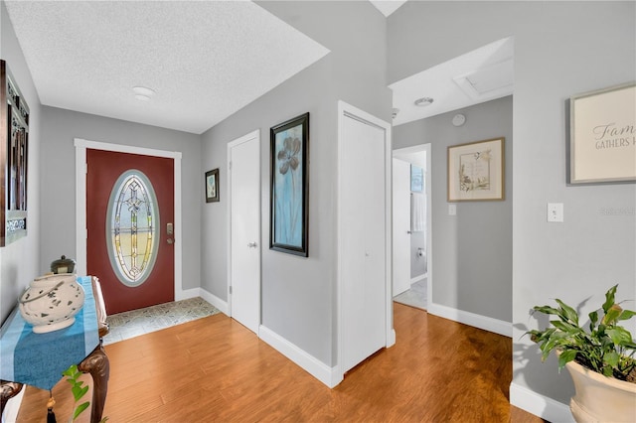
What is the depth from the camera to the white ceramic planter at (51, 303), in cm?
133.8
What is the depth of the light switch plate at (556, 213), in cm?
166.0
